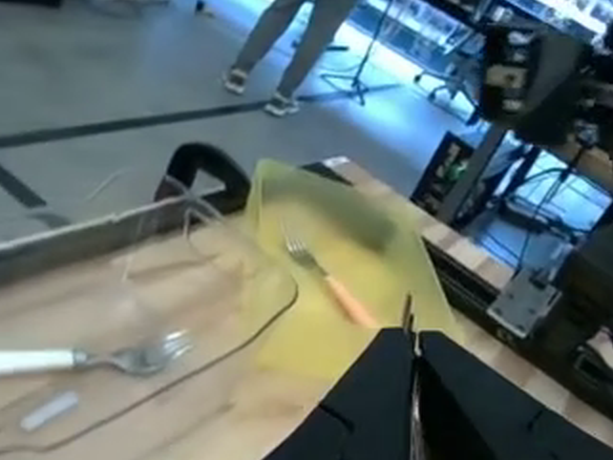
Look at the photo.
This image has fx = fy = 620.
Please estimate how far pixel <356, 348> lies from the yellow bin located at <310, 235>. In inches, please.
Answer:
Somewhere around 7.3 in.
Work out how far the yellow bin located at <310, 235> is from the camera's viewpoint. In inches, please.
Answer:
Roughly 27.7 in from the viewpoint.
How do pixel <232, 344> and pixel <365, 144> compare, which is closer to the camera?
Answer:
Pixel <232, 344> is in front.
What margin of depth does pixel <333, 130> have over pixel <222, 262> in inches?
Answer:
I'd say 116.4 in.
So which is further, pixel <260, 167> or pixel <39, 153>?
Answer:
Pixel <39, 153> is further.
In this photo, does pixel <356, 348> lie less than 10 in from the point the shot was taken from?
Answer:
no
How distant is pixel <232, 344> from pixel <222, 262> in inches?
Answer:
Just about 4.4 in.
